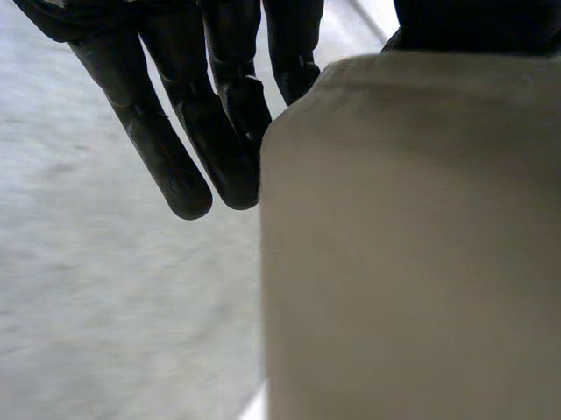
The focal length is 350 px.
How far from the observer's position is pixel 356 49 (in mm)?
1966

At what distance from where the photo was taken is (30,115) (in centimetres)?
64.7

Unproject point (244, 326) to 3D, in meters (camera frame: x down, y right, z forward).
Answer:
(0.236, -0.075, 0.712)

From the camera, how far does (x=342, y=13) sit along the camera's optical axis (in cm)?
209.4

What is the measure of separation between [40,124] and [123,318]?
406 millimetres

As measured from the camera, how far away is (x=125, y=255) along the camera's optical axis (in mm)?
632

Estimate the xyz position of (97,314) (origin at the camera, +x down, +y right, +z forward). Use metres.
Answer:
(0.167, -0.301, 0.559)

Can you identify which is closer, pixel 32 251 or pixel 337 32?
pixel 32 251

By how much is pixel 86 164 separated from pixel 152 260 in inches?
9.13

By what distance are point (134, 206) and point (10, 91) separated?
312 millimetres

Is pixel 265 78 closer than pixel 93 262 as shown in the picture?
No

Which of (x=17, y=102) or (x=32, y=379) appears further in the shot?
(x=17, y=102)

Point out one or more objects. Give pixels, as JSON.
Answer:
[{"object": "tan cloth", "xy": [413, 245]}]

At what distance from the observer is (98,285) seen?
58.1 cm

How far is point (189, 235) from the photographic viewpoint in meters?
0.74

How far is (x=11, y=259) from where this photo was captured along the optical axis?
20.64 inches

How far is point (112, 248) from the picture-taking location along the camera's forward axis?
62.5cm

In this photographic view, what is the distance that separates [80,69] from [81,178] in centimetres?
29.0
